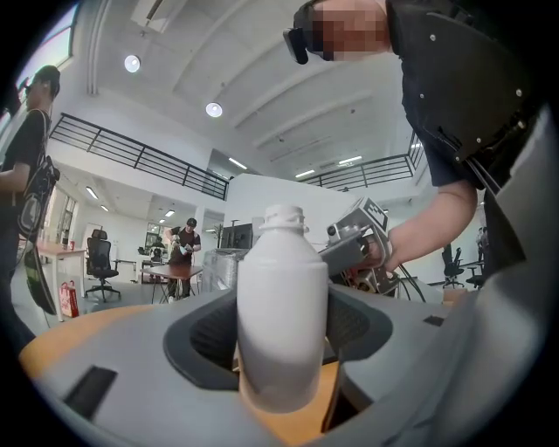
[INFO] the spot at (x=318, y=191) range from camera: 3.51 meters
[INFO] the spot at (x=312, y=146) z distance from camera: 7.67 meters
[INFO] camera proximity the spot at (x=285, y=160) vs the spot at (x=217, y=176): The spot at (x=217, y=176)
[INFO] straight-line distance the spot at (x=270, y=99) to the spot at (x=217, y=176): 4.56 meters
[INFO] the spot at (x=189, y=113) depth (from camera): 4.55 meters
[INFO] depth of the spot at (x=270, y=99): 4.93 meters
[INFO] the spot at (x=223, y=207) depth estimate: 6.04 meters
